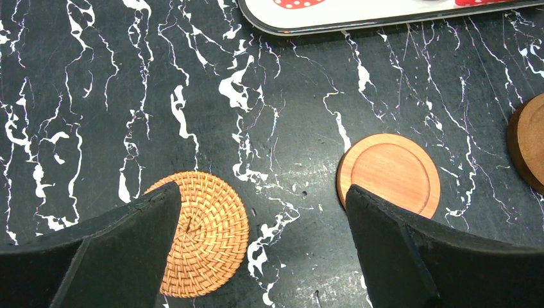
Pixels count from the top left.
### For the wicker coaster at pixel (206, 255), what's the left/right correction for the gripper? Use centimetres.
Approximately 5 centimeters to the left.

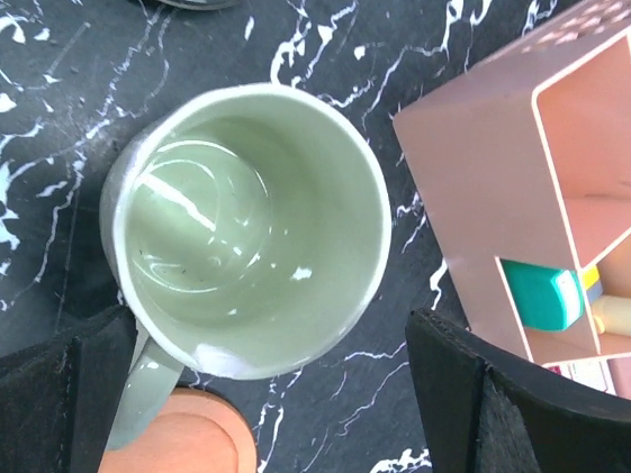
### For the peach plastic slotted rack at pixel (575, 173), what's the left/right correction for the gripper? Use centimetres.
Approximately 16 centimeters to the right.

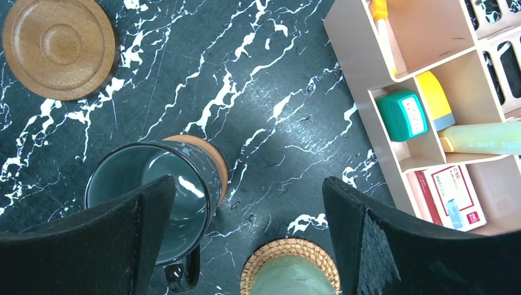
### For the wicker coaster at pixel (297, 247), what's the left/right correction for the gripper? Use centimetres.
Approximately 5 centimeters to the right.

